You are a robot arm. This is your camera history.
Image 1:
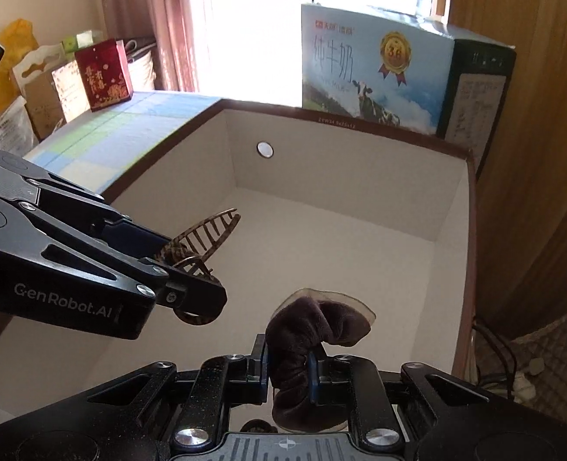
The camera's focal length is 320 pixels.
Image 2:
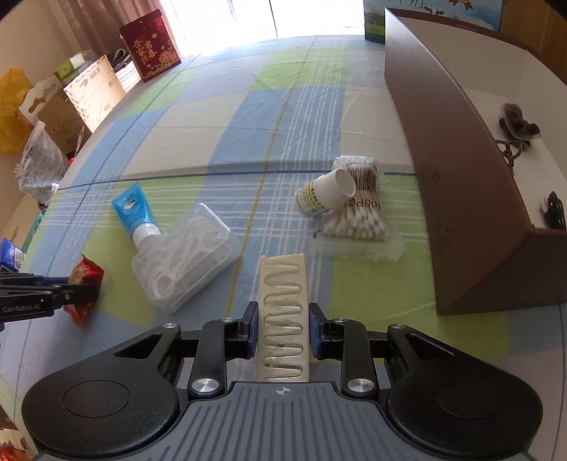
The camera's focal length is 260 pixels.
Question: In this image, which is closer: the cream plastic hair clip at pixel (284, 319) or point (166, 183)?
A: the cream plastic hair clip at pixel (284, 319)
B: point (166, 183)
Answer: A

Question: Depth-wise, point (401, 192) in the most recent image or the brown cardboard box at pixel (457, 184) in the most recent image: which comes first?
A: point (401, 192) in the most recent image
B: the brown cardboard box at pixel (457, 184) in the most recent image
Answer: B

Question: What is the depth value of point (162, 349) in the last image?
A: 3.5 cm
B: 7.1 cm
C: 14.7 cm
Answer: B

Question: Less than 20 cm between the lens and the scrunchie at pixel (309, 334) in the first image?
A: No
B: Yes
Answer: B

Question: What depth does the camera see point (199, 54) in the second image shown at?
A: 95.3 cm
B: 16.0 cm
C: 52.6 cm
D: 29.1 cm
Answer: C

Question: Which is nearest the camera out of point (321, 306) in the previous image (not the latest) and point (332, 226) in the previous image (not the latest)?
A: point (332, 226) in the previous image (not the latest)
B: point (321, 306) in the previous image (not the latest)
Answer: B

